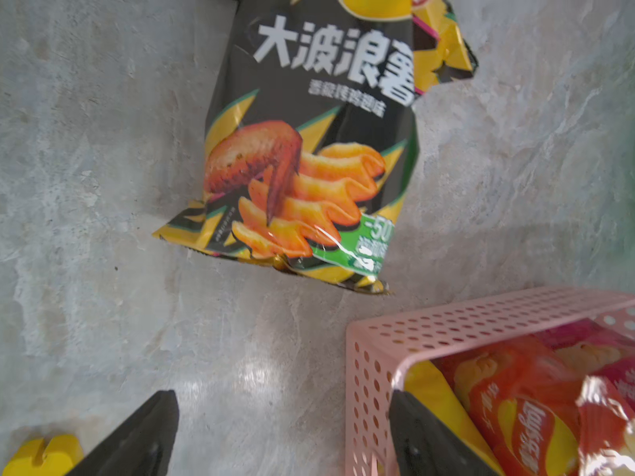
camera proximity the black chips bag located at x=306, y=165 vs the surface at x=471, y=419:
black chips bag located at x=306, y=165
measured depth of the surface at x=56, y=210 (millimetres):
155
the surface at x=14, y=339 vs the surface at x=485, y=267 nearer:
surface at x=14, y=339
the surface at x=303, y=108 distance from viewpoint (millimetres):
143
